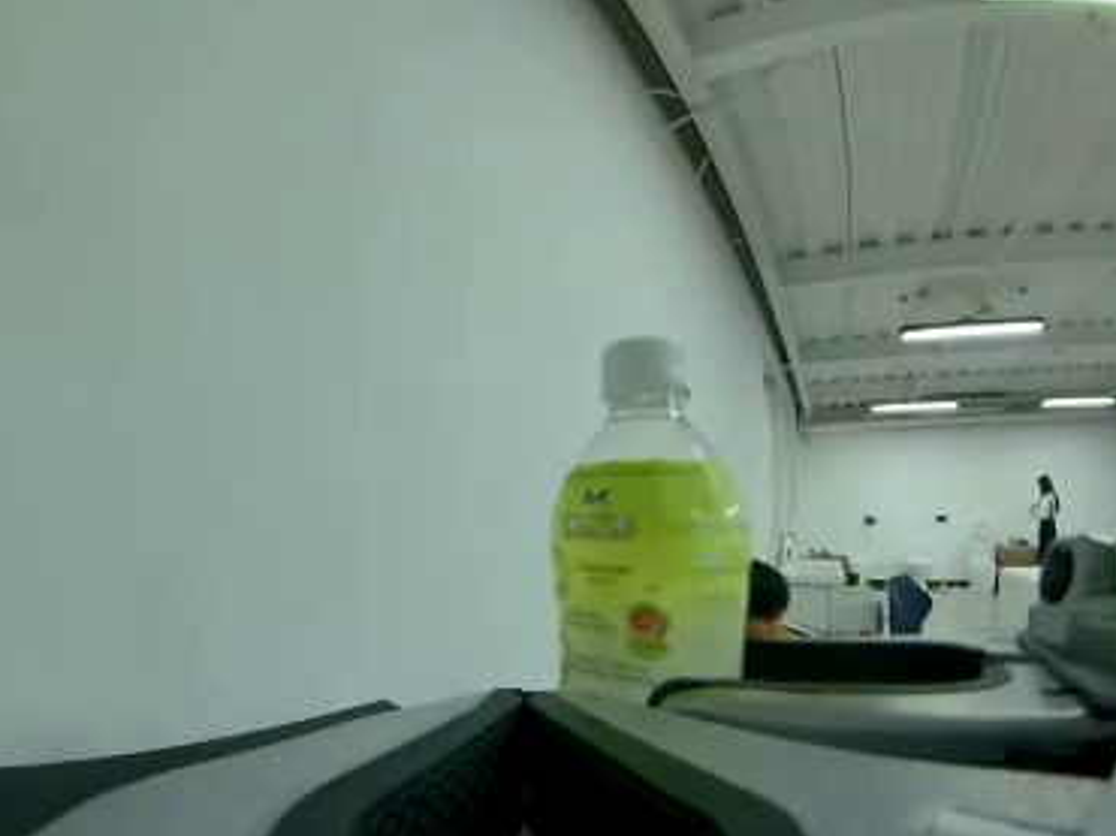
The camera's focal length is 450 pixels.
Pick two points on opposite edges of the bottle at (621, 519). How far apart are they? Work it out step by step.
Actual size ≈ 5.6 cm
Opposite edges: (553, 519), (746, 519)
Size in pixels = 746 - 553 = 193 px
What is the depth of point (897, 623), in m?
2.115
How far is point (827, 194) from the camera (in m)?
1.986
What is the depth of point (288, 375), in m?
0.370
